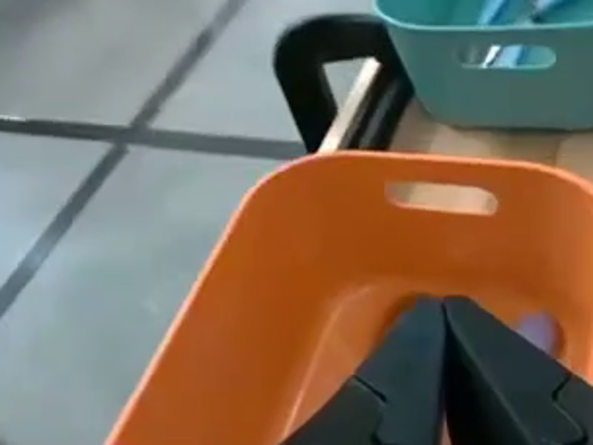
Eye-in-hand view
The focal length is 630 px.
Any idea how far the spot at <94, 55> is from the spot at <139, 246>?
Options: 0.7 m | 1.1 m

1.1 m

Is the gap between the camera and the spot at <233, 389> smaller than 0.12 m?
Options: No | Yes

No

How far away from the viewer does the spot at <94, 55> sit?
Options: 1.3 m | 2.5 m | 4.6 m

2.5 m

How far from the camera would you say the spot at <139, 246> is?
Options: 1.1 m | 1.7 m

1.7 m

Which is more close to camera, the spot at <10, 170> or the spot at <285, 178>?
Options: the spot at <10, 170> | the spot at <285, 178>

the spot at <285, 178>

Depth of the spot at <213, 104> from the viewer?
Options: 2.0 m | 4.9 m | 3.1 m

2.0 m

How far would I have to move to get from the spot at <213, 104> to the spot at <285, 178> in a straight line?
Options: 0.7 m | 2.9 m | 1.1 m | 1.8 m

1.8 m

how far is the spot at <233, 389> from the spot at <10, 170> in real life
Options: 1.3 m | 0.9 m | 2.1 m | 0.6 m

2.1 m

